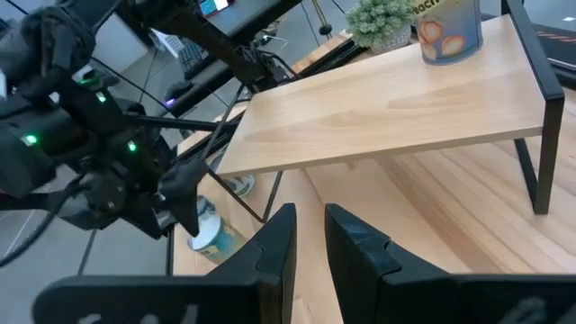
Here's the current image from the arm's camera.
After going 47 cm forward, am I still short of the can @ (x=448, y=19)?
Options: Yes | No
No

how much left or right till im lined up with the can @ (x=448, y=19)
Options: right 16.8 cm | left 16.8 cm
right 16.8 cm

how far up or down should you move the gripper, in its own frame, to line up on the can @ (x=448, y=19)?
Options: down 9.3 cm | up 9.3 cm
up 9.3 cm

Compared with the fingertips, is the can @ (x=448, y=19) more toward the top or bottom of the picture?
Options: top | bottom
top

